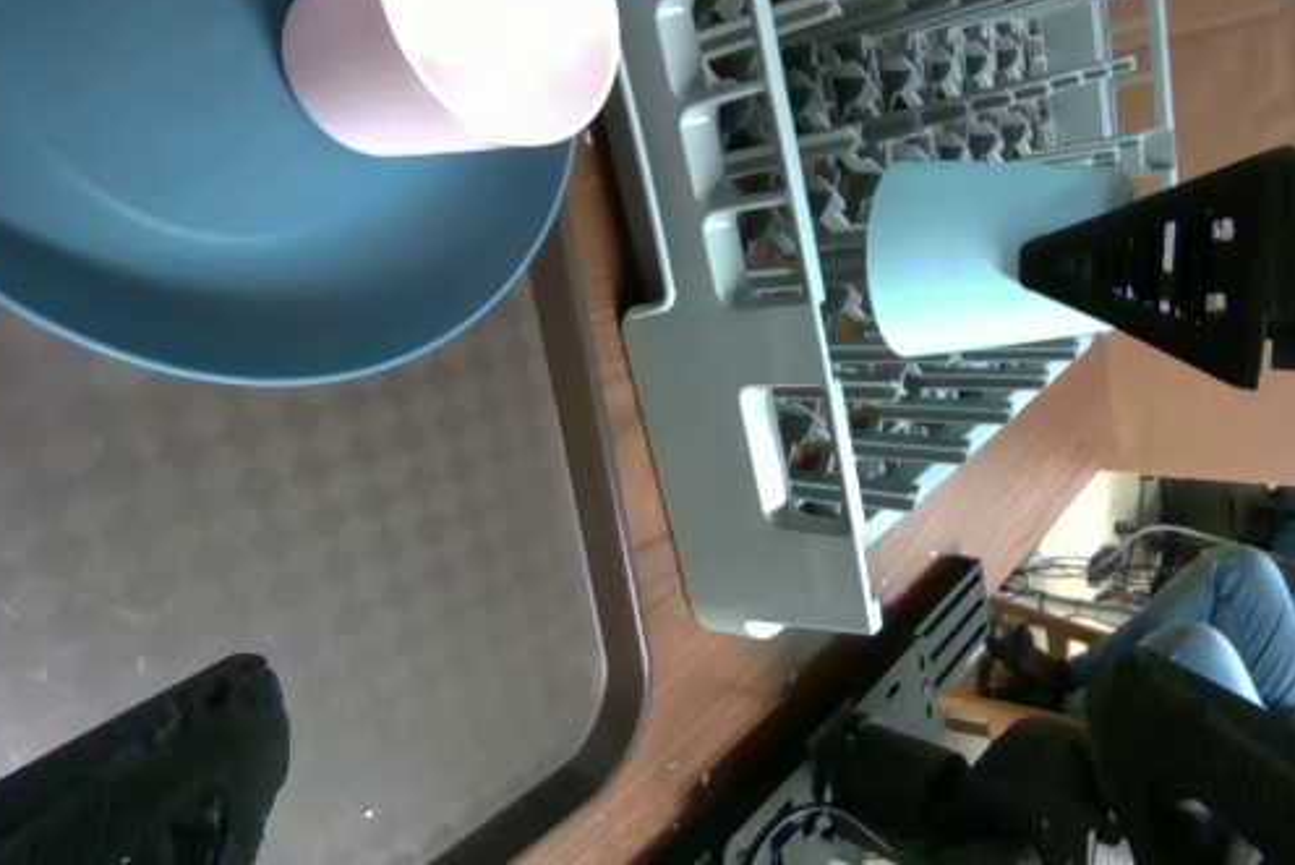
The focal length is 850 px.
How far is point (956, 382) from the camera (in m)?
0.545
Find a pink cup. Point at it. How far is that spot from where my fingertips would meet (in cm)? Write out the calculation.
Where the fingertips would meet: pixel (671, 696), depth ≈ 9.5 cm
Pink cup: pixel (450, 24), depth ≈ 21.2 cm
Ahead = object depth - fingertip depth = 21.2 - 9.5 = 11.7 cm
Right of the fingertips ≈ -5.7 cm
Down from the fingertips ≈ -12.7 cm
Distance = √(ahead² + right² + down²) = √(11.7² + (-5.7)² + (-12.7)²) = 18.2 cm
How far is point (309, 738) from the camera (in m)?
0.277
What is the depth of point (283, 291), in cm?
26.0
